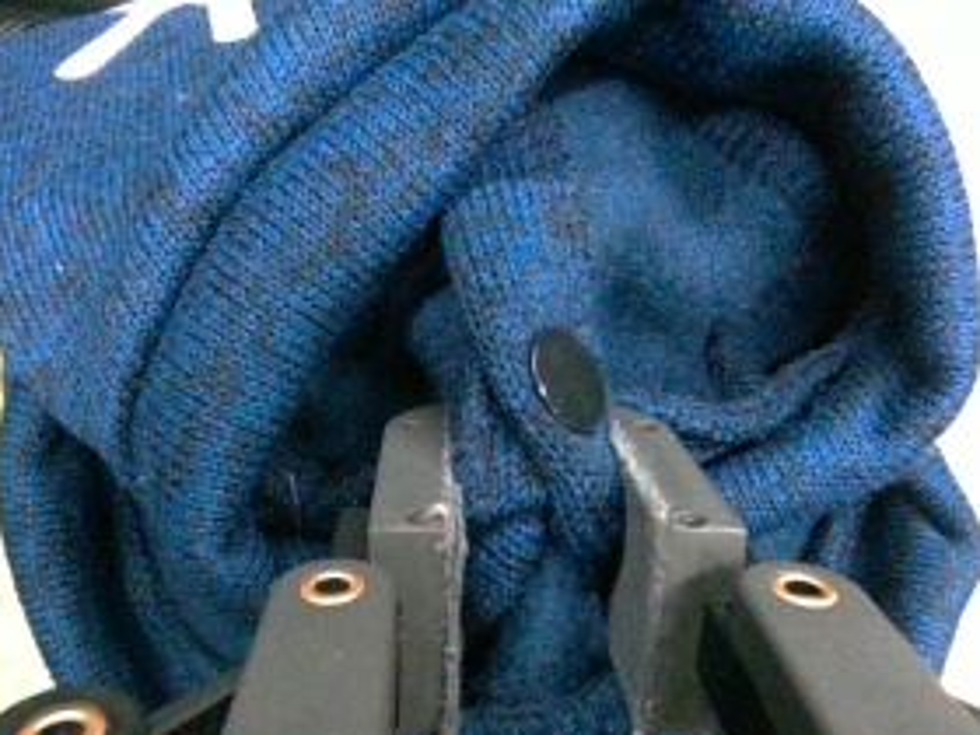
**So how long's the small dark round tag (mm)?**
The maximum extent of the small dark round tag is roughly 13 millimetres.

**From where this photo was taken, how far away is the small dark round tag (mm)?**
The camera is separated from the small dark round tag by 89 millimetres.

